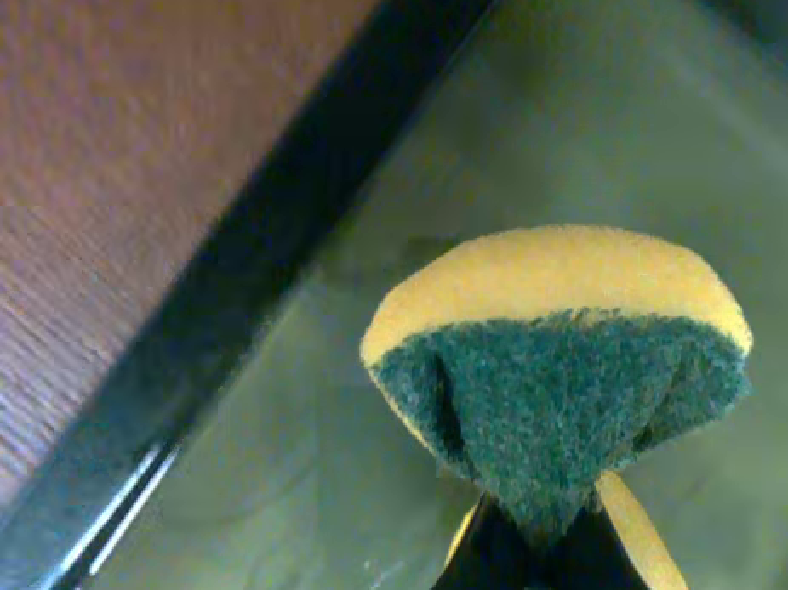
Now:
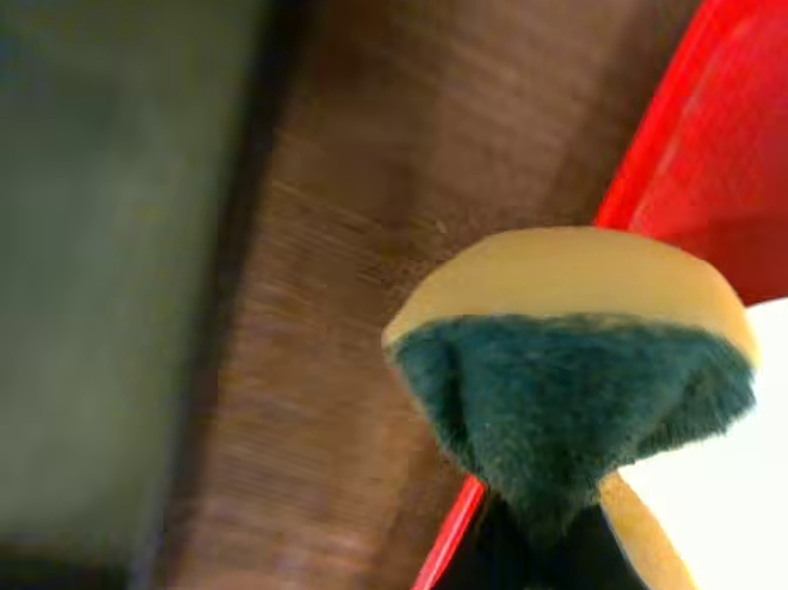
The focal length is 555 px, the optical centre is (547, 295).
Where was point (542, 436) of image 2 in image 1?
moved
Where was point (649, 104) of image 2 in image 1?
out of view
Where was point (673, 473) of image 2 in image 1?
out of view
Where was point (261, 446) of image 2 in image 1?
out of view
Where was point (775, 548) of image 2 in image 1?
out of view
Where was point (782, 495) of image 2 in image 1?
out of view
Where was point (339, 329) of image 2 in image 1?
out of view
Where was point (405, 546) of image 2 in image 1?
out of view
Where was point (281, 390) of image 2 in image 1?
out of view
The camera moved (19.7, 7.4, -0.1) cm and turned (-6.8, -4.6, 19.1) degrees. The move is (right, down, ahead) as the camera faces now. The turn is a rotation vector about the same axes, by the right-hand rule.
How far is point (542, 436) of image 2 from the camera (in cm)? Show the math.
Match in image 1: it moved, so can't triangulate
Estimated depth ≈ 7.2 cm
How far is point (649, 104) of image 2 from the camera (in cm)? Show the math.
Match in image 1: out of view, so can't triangulate
Estimated depth ≈ 17.5 cm
